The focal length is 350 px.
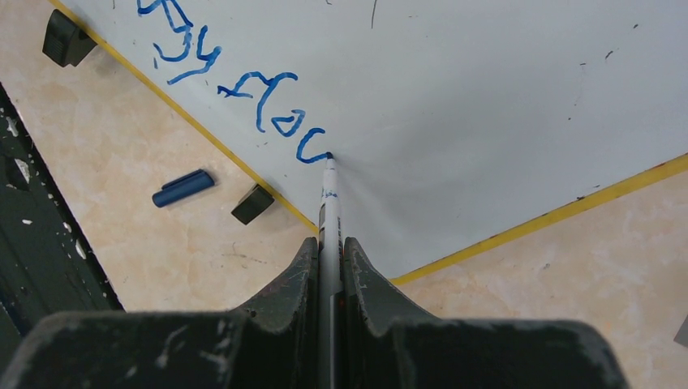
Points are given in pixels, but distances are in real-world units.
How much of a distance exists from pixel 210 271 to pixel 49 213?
0.117 metres

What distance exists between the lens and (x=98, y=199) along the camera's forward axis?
0.243 metres

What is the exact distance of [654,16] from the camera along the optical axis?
9.7 cm

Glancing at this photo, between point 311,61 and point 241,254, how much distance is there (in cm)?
15.4

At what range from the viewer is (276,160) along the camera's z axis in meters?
0.204

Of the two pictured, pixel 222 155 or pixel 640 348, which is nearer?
pixel 222 155

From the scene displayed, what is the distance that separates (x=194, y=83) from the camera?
0.195 m

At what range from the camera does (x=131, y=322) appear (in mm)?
33

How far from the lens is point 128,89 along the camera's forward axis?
9.35 inches

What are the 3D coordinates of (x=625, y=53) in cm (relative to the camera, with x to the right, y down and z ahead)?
(8.5, -4.4, 10.5)

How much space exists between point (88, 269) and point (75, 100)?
11.7cm

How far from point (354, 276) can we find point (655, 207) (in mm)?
298

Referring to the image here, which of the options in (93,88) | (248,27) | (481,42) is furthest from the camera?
(93,88)

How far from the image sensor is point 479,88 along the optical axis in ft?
0.422

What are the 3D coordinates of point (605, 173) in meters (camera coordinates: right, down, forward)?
(0.097, -0.009, 0.128)

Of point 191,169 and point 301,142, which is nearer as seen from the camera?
point 301,142

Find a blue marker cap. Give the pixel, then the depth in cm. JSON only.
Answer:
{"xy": [183, 187], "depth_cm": 23.7}

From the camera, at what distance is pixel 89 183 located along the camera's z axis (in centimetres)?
24.2
